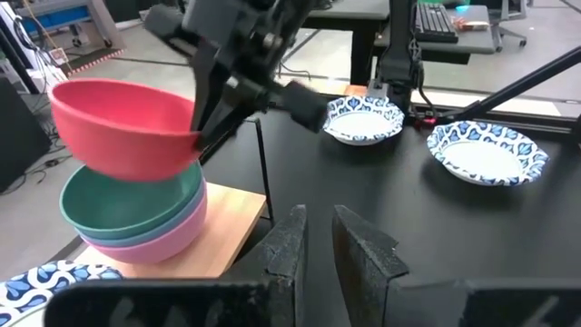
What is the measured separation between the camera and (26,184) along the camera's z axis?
6.411ft

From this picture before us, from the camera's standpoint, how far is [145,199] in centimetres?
38.9

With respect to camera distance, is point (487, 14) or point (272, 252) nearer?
point (272, 252)

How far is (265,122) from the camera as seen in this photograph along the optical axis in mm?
725

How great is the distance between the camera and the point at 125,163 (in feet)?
0.804

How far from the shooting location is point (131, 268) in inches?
14.38

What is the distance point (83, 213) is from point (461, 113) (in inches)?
27.87

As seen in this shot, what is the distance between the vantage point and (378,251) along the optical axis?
0.070 m

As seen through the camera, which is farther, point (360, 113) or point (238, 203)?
point (360, 113)

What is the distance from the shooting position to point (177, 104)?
1.115 ft

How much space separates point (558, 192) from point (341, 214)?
57.7 cm

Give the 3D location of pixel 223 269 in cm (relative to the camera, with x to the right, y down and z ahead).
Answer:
(-8.6, 12.7, 36.3)

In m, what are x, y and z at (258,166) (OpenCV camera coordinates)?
(-0.070, 0.000, 0.591)

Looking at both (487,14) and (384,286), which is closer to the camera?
(384,286)

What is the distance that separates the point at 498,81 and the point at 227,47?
3295 mm

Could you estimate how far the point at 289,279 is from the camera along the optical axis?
0.189 feet

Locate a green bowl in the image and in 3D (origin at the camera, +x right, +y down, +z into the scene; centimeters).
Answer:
(128,202), at (-21.3, 4.6, 37.9)

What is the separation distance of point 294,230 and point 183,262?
33.8 cm
